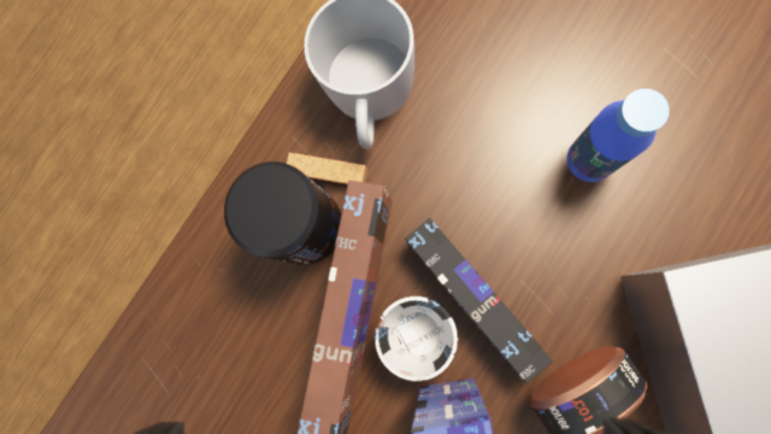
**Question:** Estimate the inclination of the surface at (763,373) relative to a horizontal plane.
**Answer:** 0 degrees

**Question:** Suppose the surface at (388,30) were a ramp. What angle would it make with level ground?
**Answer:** 86 degrees

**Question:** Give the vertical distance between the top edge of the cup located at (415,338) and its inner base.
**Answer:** 0.048 m

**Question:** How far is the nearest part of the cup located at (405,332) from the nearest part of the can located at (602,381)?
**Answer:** 0.071 m

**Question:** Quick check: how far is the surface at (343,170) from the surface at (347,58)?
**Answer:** 0.117 m

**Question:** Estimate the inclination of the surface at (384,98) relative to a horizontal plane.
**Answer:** 88 degrees

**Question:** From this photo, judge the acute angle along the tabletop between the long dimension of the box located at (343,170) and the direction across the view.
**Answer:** 11 degrees

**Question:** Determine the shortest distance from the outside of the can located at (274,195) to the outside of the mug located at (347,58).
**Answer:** 0.052 m

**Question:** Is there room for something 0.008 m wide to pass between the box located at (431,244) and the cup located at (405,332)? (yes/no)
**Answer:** yes

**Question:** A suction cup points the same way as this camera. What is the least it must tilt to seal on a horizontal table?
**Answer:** 11 degrees

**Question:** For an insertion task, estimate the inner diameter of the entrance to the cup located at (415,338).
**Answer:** 0.062 m

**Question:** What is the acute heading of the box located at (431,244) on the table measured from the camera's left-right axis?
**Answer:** 50 degrees

